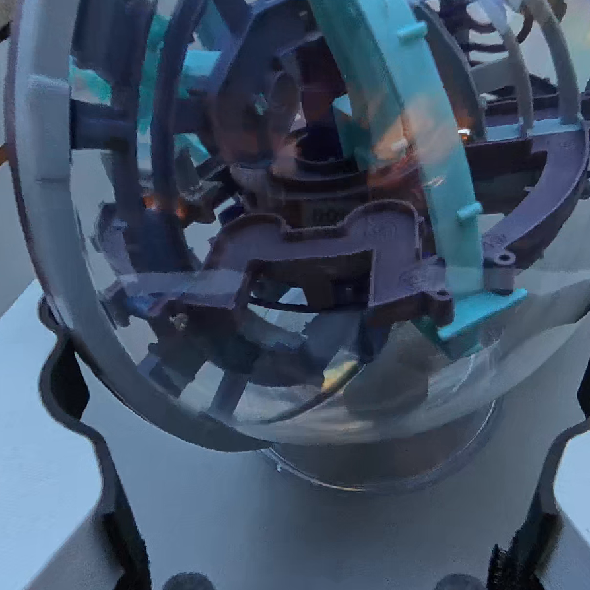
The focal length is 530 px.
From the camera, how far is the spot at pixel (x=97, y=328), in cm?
9.4 cm
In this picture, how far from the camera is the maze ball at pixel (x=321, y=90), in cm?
8.5 cm
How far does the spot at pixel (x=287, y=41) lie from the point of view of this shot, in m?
0.084 m
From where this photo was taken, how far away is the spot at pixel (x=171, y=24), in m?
0.084 m
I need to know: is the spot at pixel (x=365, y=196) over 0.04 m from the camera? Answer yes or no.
yes
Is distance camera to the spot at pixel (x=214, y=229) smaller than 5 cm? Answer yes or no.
no
